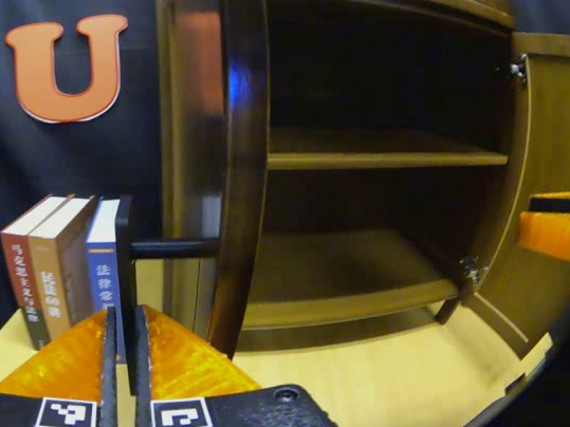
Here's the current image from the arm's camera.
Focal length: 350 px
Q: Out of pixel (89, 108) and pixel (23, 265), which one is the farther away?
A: Pixel (89, 108).
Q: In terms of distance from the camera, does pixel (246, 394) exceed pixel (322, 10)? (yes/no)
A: No.
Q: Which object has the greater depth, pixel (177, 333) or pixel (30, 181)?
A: Pixel (30, 181).
